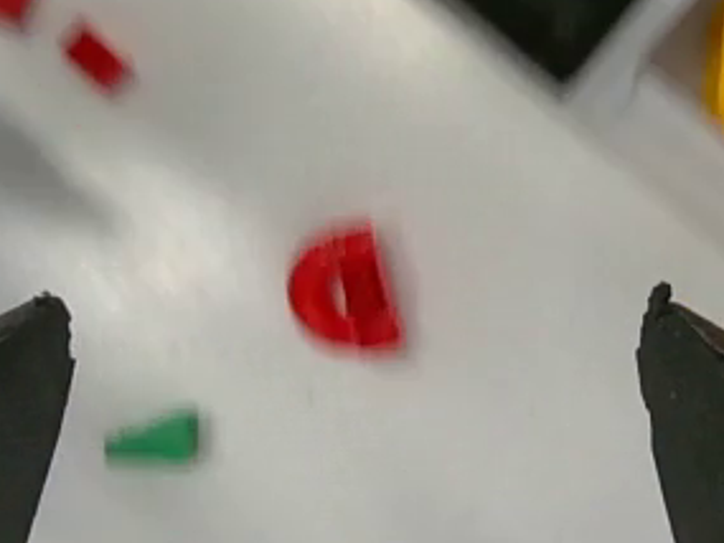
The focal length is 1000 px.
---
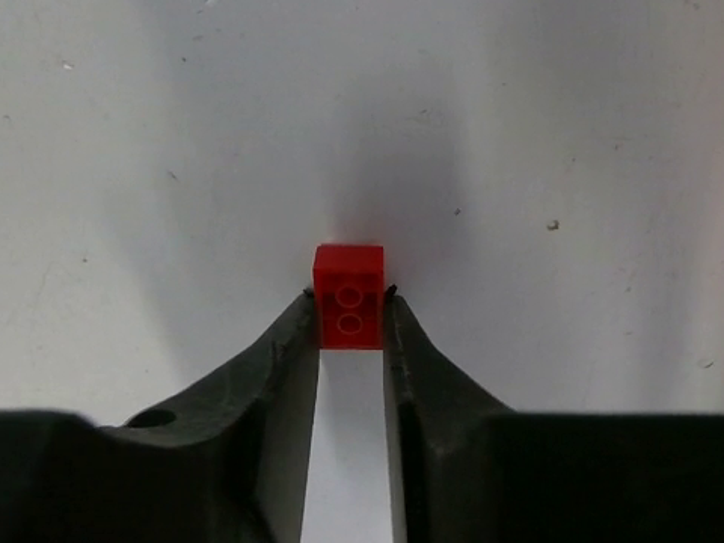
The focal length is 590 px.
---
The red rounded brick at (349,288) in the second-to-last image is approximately 0.039 m in width.
